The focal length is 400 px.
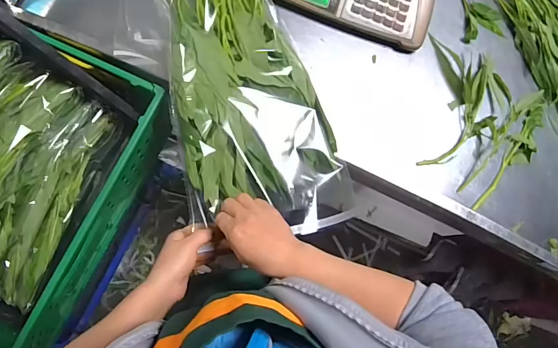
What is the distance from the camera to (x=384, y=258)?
5.094 ft

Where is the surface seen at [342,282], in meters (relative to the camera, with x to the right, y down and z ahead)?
(0.074, 0.119, 0.434)

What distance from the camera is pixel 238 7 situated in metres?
0.634

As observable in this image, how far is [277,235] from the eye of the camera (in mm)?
460

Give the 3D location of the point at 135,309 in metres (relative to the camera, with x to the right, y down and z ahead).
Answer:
(-0.151, 0.153, 0.408)

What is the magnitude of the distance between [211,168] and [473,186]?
0.491 metres

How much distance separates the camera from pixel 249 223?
463mm

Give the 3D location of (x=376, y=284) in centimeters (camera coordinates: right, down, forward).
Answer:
(11.3, 12.3, 43.2)

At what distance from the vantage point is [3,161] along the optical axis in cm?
48.7

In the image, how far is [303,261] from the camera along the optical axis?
447mm

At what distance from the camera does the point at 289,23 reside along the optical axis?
0.675m

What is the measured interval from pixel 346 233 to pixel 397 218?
0.467 metres

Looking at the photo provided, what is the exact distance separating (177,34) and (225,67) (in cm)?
10.0

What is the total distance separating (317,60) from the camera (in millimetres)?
690

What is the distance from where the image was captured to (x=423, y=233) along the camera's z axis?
105.4 centimetres
